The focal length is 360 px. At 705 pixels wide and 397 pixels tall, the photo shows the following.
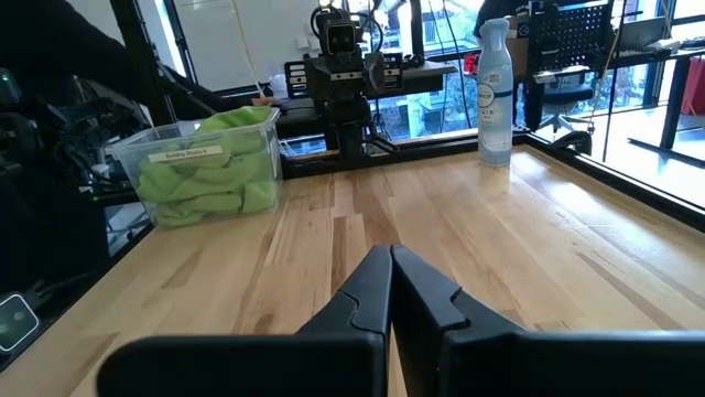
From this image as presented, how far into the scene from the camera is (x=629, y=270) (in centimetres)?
34.5

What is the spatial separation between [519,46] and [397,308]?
252.7cm

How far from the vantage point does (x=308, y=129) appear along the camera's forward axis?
3.572 feet

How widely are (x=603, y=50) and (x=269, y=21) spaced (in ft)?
8.281

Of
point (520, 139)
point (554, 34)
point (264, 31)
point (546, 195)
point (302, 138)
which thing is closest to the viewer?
point (546, 195)

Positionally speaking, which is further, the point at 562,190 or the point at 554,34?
the point at 554,34

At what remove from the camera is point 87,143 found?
76.0cm

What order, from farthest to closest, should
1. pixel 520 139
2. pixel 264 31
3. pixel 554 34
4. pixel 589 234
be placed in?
pixel 264 31 → pixel 554 34 → pixel 520 139 → pixel 589 234

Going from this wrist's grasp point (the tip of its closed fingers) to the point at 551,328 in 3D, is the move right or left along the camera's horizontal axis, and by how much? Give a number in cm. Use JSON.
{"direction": "right", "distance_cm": 14.9}

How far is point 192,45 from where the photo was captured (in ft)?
10.410

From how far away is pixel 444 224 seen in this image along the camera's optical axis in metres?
0.484

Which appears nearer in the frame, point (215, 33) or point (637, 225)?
point (637, 225)

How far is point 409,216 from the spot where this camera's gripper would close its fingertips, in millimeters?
416

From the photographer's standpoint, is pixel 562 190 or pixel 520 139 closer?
pixel 562 190

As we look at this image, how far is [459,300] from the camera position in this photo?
0.070m

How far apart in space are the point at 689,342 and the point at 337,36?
0.583 m

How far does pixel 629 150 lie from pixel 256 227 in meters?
3.538

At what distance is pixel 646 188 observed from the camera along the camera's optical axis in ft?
1.533

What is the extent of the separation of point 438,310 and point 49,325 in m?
0.502

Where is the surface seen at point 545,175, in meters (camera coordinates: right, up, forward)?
(0.306, 0.039, 0.585)

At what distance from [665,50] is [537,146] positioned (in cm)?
251.1

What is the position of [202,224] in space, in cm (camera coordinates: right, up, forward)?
(-26.6, -4.2, 60.3)

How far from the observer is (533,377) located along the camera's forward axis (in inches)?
1.40

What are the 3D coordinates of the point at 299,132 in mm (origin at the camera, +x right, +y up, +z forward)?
(-185, 203, 1093)

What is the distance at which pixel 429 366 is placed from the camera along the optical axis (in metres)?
0.067

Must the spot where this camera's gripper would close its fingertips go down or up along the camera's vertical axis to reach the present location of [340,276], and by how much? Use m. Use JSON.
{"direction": "down", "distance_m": 0.068}

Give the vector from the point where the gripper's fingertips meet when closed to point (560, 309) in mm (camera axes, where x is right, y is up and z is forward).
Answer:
(166, -78, 204)
